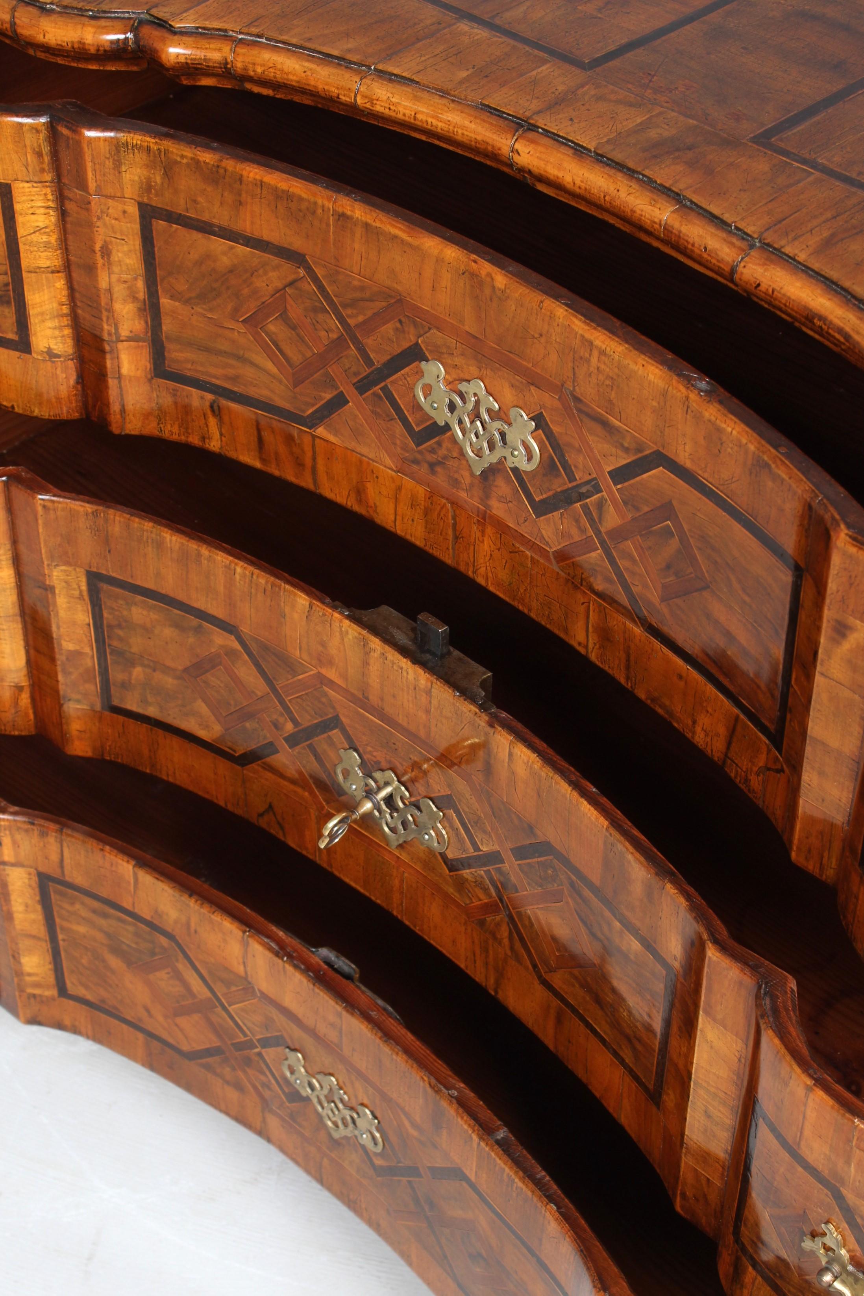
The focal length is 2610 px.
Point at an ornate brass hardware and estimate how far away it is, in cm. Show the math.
Position in the image: (383, 808)
Opposite edges: (333, 771), (447, 839)
Span in pixels = √((447 − 333)² + (839 − 771)²) = 133 px
True span ≈ 8.5 cm
Depth = focal length × true span / span in pixels = 2610 × 8.5 / 133 = 166.8 cm
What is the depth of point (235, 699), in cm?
175.6
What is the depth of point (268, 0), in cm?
161.0
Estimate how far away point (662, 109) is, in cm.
150.7
